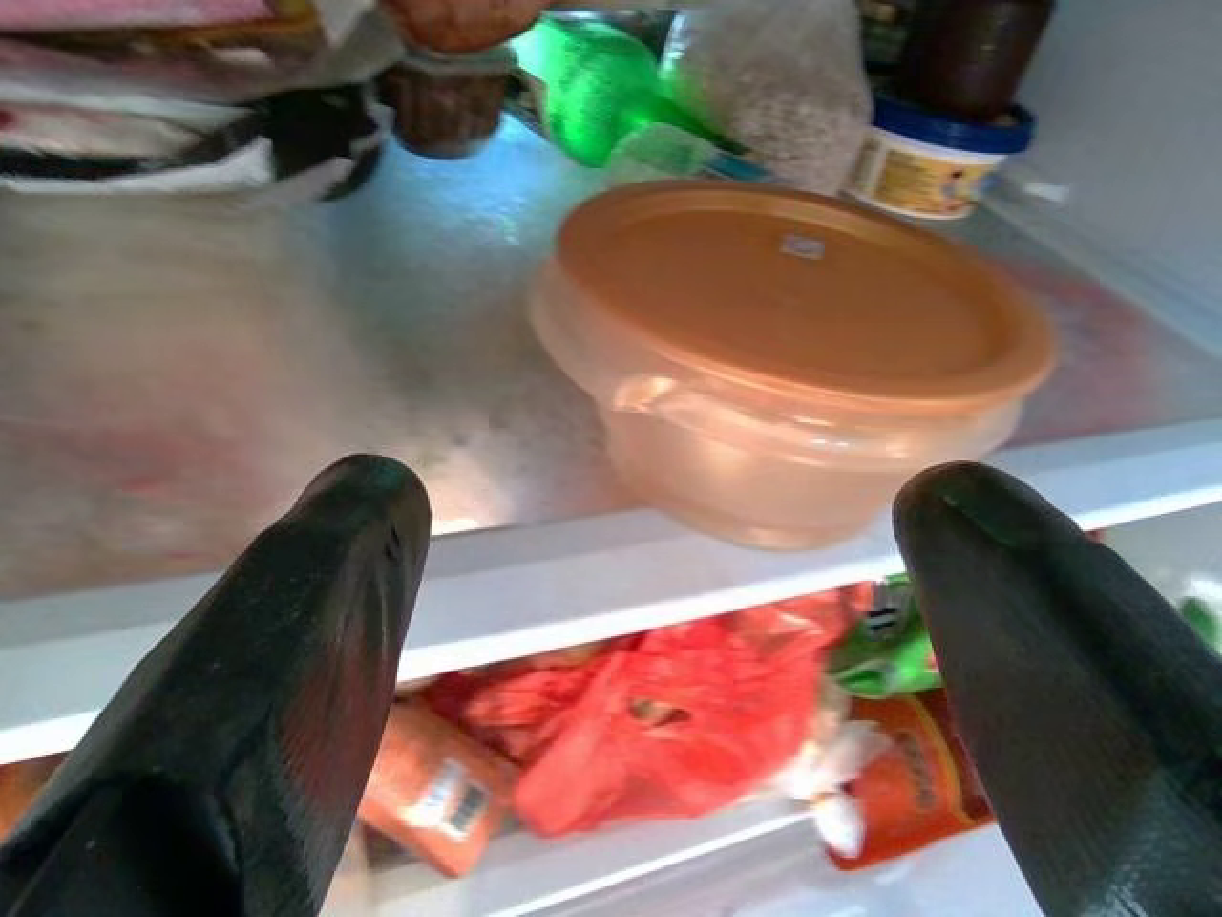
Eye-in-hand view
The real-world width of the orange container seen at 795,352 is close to 12.0 cm.
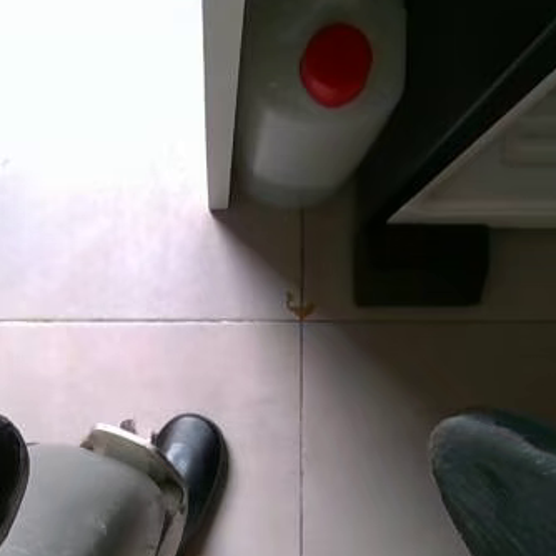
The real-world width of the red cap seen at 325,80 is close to 4.0 cm.
